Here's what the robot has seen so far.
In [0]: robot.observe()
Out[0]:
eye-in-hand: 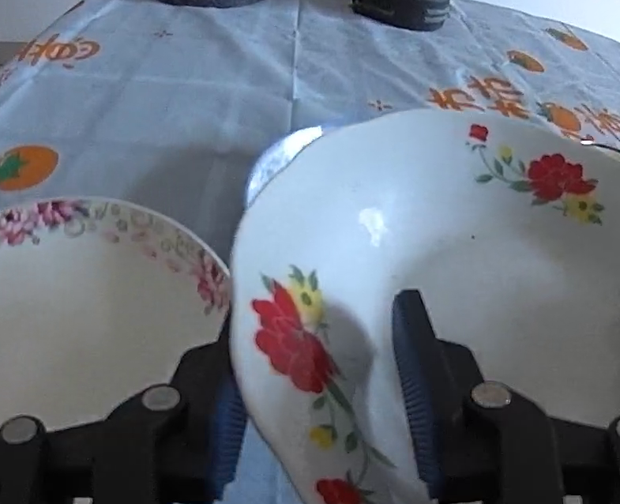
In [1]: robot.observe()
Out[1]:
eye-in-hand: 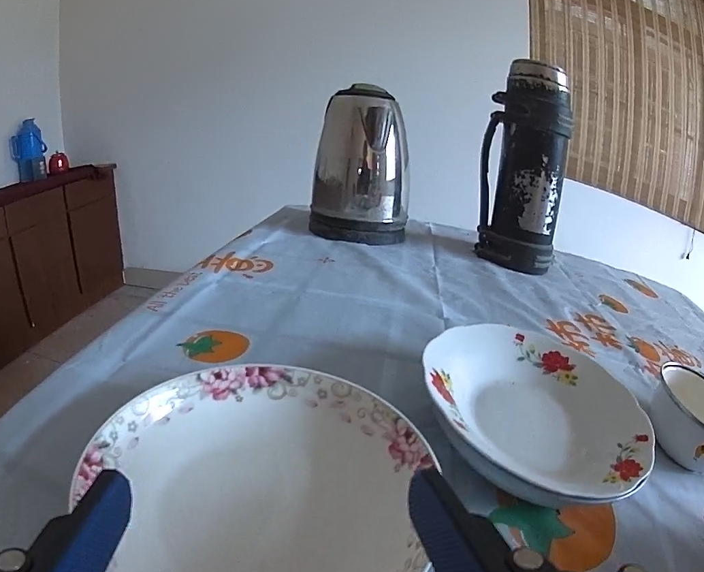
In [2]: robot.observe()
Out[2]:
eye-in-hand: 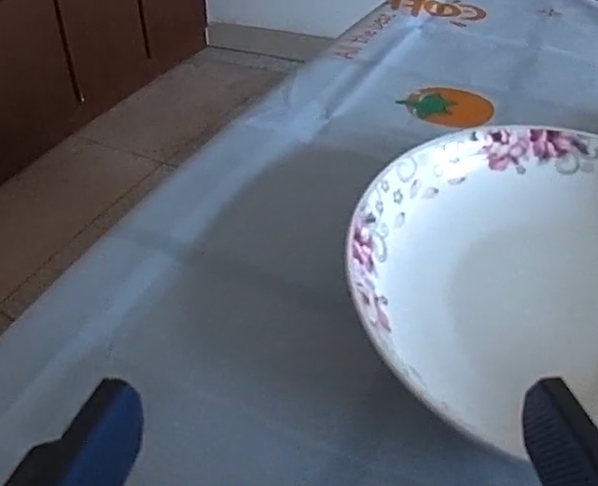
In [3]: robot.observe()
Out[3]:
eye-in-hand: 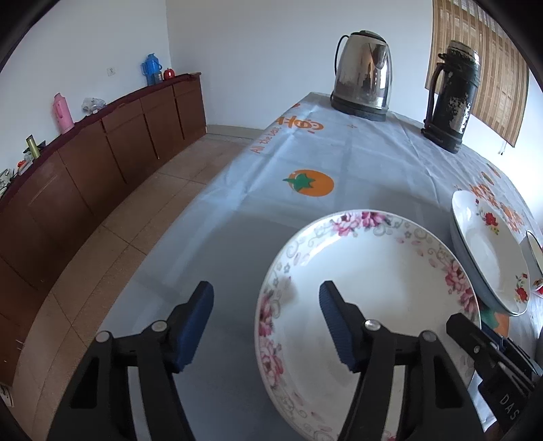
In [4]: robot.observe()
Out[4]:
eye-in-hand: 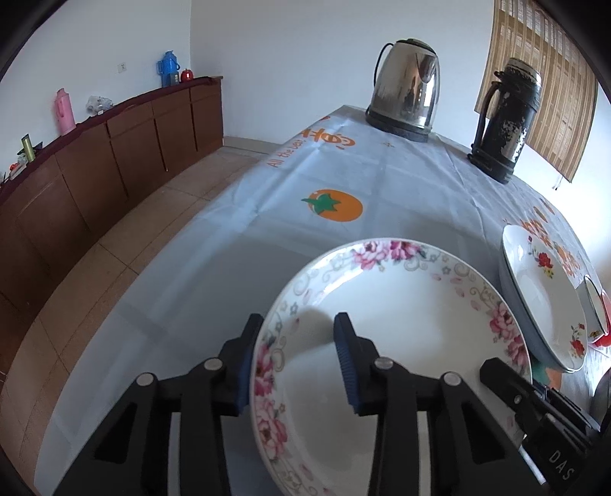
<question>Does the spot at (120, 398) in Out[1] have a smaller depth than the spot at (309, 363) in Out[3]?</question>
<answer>no</answer>
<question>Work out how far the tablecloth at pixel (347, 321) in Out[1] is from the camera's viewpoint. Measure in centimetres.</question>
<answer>38.9</answer>
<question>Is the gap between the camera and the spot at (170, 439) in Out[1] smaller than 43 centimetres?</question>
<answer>yes</answer>
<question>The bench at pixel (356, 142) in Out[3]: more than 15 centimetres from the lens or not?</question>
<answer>yes</answer>
